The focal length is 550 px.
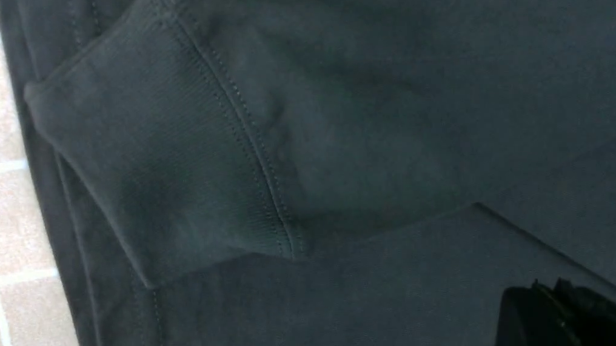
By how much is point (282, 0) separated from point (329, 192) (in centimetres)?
7.2

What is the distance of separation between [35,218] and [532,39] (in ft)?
0.632

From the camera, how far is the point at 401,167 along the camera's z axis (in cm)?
21.5

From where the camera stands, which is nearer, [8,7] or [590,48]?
[8,7]

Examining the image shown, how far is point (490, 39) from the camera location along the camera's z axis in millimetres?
207

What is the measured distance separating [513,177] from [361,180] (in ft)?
0.218

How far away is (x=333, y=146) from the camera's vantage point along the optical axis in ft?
0.679

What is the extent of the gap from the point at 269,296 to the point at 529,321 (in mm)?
135

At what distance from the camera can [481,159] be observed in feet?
0.725

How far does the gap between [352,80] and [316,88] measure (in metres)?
0.014

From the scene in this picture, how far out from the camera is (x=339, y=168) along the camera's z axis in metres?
0.210

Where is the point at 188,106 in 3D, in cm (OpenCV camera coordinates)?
(-4.1, -2.3, 19.3)

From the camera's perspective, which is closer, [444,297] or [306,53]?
[306,53]

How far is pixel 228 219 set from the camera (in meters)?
0.206

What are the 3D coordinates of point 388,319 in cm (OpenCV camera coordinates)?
(3.5, 6.3, 23.2)

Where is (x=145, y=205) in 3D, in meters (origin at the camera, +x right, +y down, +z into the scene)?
(-0.058, 0.012, 0.199)

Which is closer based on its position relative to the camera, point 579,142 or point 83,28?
point 83,28

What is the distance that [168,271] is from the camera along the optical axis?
207 mm

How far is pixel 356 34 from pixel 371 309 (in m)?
0.113

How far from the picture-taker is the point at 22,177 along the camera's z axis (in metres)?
0.188

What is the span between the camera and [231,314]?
0.217 metres
